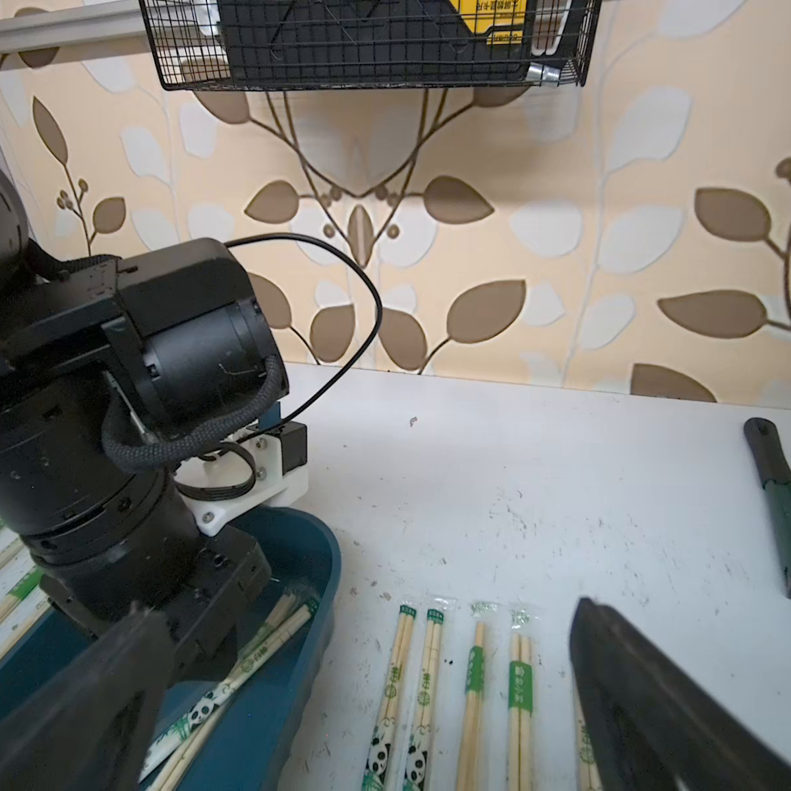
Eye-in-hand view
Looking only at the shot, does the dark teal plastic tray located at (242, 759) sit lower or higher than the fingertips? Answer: Lower.
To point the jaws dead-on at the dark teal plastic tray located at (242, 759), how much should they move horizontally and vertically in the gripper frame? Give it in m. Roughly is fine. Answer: Left 0.07 metres, down 0.21 metres.
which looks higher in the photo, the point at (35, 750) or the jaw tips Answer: The jaw tips.
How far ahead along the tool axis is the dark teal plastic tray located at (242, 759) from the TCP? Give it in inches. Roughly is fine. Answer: 3 inches.
